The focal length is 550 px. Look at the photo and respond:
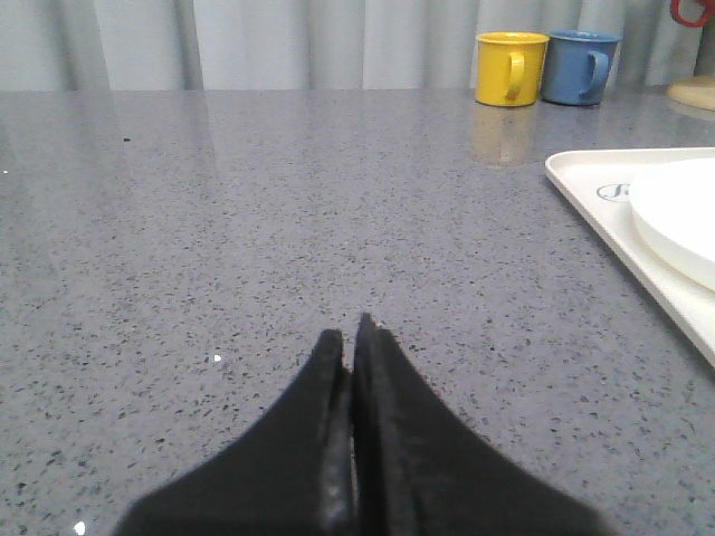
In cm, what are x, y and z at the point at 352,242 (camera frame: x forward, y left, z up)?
(31.8, 0.3, 0.0)

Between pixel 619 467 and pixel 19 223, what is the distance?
35.0 centimetres

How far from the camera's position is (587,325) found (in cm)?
24.4

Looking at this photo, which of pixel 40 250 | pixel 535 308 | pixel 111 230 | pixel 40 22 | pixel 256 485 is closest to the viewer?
pixel 256 485

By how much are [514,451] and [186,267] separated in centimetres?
19.0

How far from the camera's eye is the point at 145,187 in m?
0.40

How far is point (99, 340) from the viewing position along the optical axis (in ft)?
0.78

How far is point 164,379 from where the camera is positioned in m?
0.22

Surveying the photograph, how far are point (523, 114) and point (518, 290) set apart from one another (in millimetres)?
360

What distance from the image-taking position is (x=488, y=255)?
0.992 feet

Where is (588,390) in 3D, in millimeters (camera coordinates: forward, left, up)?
(207, -86, -55)

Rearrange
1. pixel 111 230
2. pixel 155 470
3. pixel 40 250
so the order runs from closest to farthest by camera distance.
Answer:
pixel 155 470
pixel 40 250
pixel 111 230

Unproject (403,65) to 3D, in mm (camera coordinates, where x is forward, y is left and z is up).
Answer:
(682, -56, 221)

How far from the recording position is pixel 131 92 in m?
0.69

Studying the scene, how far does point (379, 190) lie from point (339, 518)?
33.5 cm

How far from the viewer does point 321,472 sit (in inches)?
2.58

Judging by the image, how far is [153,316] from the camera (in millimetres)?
254

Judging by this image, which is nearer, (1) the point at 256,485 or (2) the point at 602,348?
(1) the point at 256,485

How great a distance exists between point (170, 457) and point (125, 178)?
11.33 inches

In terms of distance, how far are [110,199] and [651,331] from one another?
336 mm

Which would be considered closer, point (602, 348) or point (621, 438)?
point (621, 438)

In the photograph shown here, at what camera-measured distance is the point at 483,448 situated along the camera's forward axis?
0.07 meters

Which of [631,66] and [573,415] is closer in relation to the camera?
[573,415]
